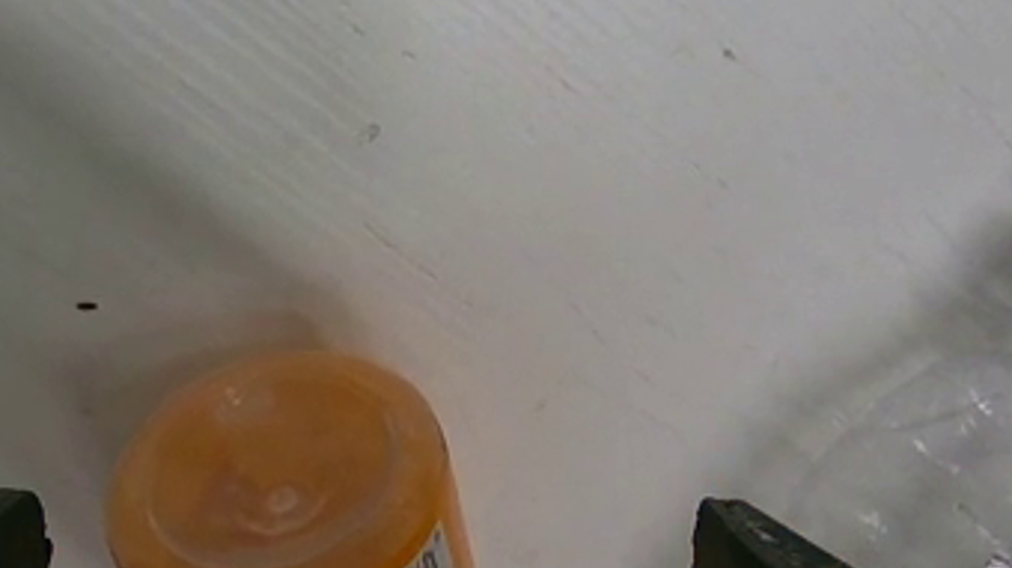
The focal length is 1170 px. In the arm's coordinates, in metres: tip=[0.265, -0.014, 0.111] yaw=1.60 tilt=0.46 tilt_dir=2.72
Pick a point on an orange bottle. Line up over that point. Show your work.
Orange bottle: at (284, 501)
Spot straight below the gripper: (276, 247)
Gap right in the picture ≈ -0.006 m
Gap up in the picture ≈ -0.027 m
Picture right, in the arm's axes = (cos(yaw), sin(yaw)) = (cos(1.60), sin(1.60)) = (-0.029, 1.000)
Picture up, in the arm's axes = (-sin(yaw), cos(yaw)) = (-1.000, -0.029)
Move = gap right × picture right + gap up × picture up = -0.006 × (-0.029, 1.000) + (-0.027) × (-1.000, -0.029) = (0.027, -0.005) m
Target = tip + move = (0.265, -0.014) + (0.027, -0.005) = (0.292, -0.019) m
Length of the move = √(0.027² + (-0.005)²) = 0.027 m
Lined up before the move (within 0.02 m)? 0.027 ≥ 0.02, so no
